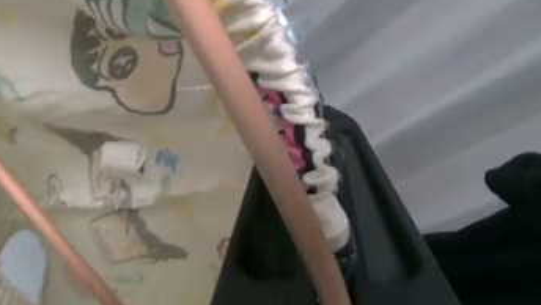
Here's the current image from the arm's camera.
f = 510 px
Operator: Report the depth value at the spot at (384, 118). Round it. Answer in a sentence.
Robot: The distance between the camera and the spot at (384, 118) comes out to 1.4 m.
Operator: Report the depth value at the spot at (472, 200). Round it. Answer in a sentence.
Robot: The distance between the camera and the spot at (472, 200) comes out to 1.2 m.
Operator: Report the depth value at the spot at (430, 16). Round it. Answer in a sentence.
Robot: The distance between the camera and the spot at (430, 16) comes out to 1.3 m.
Operator: Report the depth value at the spot at (386, 10). Round it. Answer in a sentence.
Robot: The distance between the camera and the spot at (386, 10) comes out to 1.4 m.
Operator: Report the depth value at the spot at (379, 27). Round it. Answer in a sentence.
Robot: The distance between the camera and the spot at (379, 27) comes out to 1.4 m.
Operator: Report the depth value at the spot at (447, 151). Round it. Answer in a sentence.
Robot: The distance between the camera and the spot at (447, 151) comes out to 1.3 m.
Operator: Depth reading at the spot at (477, 260)? Round it. Answer in a sentence.
Robot: The distance between the camera and the spot at (477, 260) comes out to 0.6 m.
Operator: Measure how far the spot at (477, 260) and the spot at (472, 200) are from each other. Round it. Answer in a sentence.
Robot: The Euclidean distance from the spot at (477, 260) to the spot at (472, 200) measures 0.6 m.
